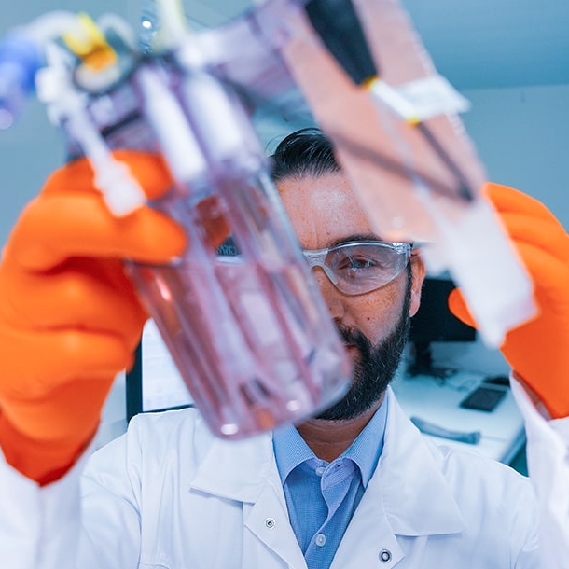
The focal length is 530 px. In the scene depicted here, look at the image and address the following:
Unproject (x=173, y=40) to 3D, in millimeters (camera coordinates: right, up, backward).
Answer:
(-61, 133, -292)

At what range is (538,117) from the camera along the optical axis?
10.1 ft

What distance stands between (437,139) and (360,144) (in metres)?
0.05

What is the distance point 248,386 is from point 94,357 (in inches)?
4.9

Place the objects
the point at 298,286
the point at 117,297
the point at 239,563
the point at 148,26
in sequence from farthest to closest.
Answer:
the point at 148,26, the point at 239,563, the point at 117,297, the point at 298,286

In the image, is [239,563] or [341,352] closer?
[341,352]

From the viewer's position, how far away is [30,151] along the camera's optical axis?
106 centimetres

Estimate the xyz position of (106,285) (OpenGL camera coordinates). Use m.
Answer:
(-0.14, 0.00, -0.42)

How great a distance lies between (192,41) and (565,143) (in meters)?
3.27

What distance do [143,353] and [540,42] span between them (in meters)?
2.10

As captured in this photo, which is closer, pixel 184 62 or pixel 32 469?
pixel 184 62

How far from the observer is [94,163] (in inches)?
12.3

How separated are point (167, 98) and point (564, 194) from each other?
3.26 m

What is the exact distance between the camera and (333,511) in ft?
2.72

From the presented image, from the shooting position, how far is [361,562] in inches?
30.4

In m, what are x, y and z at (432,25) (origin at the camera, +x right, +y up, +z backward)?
(0.58, 1.02, -2.08)

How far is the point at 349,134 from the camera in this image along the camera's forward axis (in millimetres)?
312

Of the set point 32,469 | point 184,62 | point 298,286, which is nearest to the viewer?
point 184,62

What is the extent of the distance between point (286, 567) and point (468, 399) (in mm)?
2031

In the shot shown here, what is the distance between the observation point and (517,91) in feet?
10.2

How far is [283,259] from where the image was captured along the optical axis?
35 cm

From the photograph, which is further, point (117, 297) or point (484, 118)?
point (484, 118)

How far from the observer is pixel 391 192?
316 millimetres
